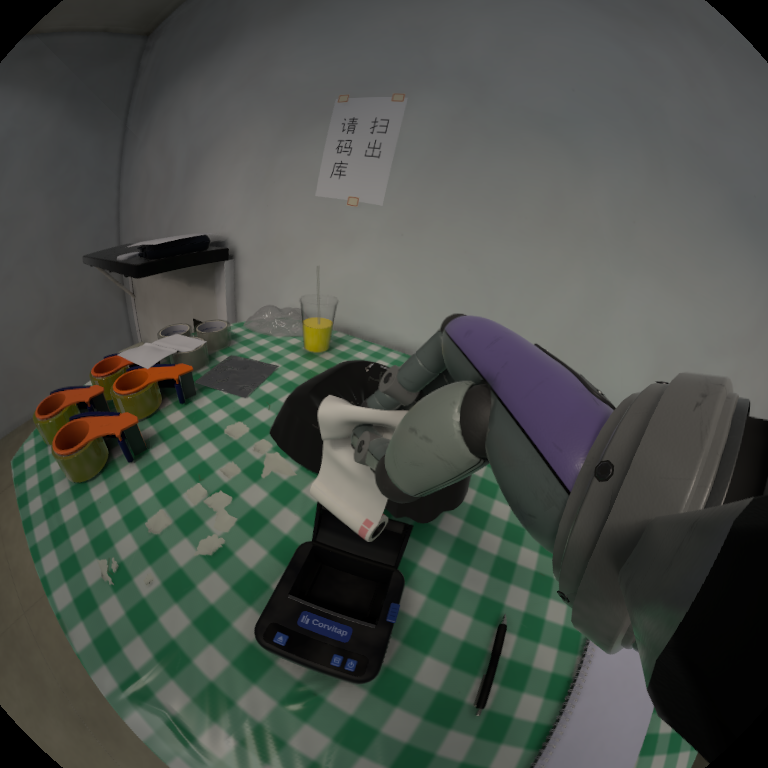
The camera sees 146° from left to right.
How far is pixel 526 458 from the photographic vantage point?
0.197ft

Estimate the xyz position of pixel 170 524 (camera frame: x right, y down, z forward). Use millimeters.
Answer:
(-261, 172, 276)

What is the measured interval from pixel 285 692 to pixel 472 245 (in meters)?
0.778

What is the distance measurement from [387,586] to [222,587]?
0.571ft

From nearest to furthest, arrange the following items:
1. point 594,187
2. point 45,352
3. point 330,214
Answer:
point 594,187
point 330,214
point 45,352

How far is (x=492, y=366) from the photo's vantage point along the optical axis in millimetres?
84

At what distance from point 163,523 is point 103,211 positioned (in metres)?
2.252

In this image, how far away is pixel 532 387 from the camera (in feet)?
0.224

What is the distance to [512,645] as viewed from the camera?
8.37 inches

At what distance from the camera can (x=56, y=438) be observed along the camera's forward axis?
9.93 inches

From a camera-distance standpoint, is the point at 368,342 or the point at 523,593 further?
the point at 368,342

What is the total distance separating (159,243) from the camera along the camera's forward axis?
2.093 feet

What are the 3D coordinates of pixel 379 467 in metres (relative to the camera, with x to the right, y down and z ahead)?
(-0.002, 0.033, 0.116)

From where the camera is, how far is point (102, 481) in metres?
0.286

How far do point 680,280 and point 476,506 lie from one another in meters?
0.640

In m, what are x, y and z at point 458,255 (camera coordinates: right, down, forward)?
(0.167, -0.287, 0.619)

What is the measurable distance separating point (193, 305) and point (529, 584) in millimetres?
1409

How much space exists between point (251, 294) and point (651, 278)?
3.798 ft

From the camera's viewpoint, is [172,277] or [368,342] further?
[172,277]

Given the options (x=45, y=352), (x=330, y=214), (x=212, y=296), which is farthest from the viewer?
(x=45, y=352)

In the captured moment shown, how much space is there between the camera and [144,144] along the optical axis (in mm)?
911

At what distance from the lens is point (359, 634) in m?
0.190

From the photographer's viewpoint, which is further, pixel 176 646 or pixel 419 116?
pixel 419 116
